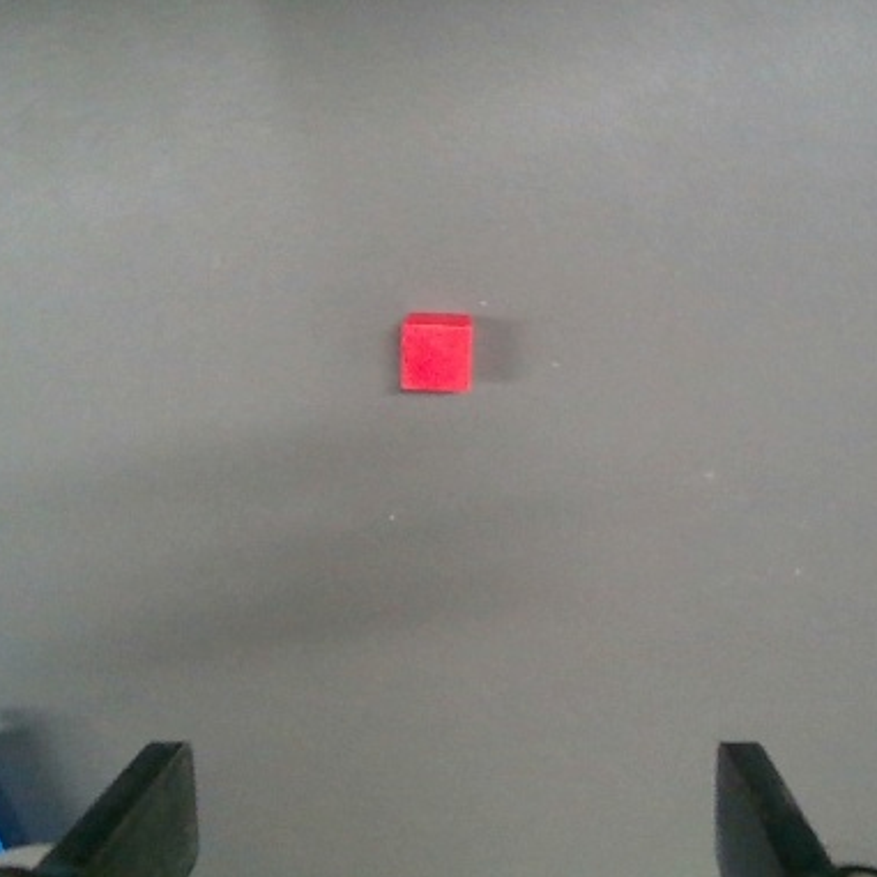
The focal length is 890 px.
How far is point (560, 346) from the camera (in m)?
0.507
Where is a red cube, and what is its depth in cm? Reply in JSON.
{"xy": [436, 341], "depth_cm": 46.9}
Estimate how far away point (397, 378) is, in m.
0.511
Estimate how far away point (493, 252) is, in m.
0.491
